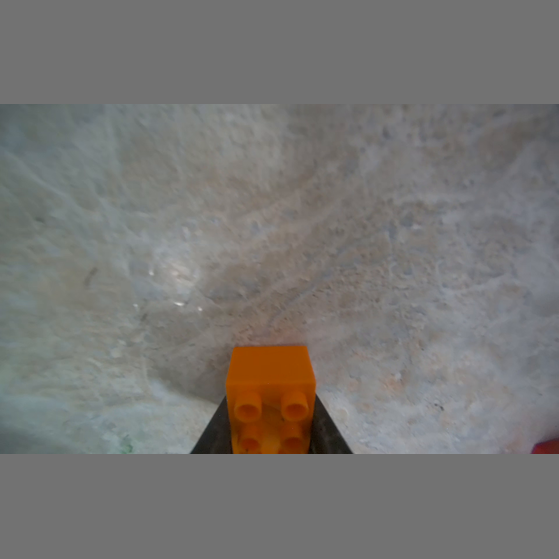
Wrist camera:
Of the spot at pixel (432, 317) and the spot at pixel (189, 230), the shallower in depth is the spot at pixel (189, 230).
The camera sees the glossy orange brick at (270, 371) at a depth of 0.071 m.
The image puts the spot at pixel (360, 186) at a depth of 0.064 m.
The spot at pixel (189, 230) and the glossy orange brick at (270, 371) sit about 0.053 m from each other.
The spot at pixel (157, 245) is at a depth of 0.065 m.
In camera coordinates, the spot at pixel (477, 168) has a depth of 0.065 m.
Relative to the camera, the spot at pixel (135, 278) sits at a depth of 0.068 m.
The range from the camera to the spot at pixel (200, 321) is 0.076 m.
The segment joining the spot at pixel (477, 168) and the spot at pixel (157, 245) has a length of 0.109 m.
